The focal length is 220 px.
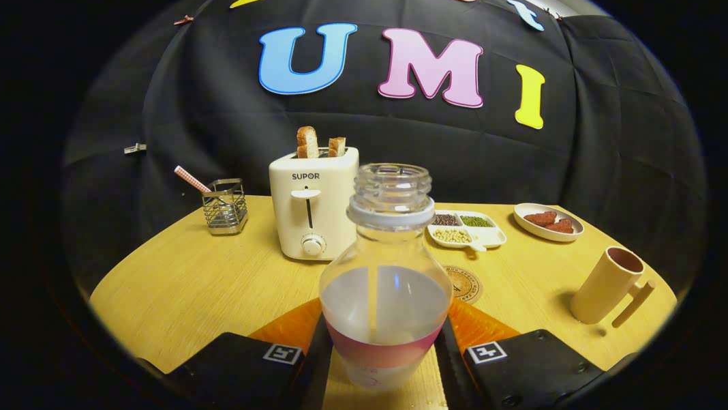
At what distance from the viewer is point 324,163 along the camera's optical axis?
270 mm

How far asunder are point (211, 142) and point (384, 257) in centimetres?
74.3

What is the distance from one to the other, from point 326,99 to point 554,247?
710 millimetres

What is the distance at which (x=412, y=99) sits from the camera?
570 millimetres

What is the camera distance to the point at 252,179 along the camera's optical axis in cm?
62.9

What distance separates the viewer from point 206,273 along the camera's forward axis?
268mm

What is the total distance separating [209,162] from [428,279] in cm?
76.5

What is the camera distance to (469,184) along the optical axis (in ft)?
2.248

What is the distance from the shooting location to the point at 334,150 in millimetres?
326

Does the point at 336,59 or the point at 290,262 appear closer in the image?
the point at 290,262

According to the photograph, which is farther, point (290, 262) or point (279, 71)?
point (279, 71)

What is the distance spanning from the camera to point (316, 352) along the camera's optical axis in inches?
3.01

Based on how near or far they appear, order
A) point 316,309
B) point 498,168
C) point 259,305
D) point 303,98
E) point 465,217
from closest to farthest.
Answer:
point 316,309, point 259,305, point 465,217, point 303,98, point 498,168

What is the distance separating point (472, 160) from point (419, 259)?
682 mm

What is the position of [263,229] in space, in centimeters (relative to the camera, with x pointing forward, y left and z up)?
(41.5, 20.2, -5.6)

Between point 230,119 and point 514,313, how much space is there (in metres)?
0.829

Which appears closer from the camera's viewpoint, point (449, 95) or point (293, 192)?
point (293, 192)

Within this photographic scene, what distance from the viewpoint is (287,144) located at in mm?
601

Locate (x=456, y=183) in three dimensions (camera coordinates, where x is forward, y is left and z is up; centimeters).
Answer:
(67.9, -29.9, 8.2)

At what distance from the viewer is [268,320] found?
7.98 inches

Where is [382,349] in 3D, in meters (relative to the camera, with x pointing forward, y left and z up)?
(0.081, -0.006, -0.076)

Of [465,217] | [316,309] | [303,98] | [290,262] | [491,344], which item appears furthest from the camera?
[303,98]

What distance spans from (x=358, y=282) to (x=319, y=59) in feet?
2.249
